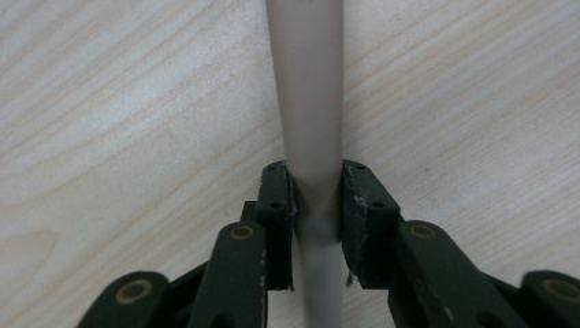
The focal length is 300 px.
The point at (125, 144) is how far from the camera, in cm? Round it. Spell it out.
Eleven centimetres.

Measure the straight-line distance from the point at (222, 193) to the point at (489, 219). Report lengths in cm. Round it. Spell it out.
Eleven centimetres.

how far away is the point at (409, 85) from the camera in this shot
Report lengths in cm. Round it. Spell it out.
Eleven centimetres.

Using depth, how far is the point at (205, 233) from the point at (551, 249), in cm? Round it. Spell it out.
Fourteen centimetres.

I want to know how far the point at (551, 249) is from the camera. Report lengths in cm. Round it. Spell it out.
Twelve centimetres.

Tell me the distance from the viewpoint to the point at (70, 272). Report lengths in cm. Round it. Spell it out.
Twelve centimetres.

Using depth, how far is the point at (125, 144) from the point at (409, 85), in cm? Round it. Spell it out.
Eleven centimetres.

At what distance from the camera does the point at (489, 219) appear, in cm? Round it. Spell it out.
Twelve centimetres.

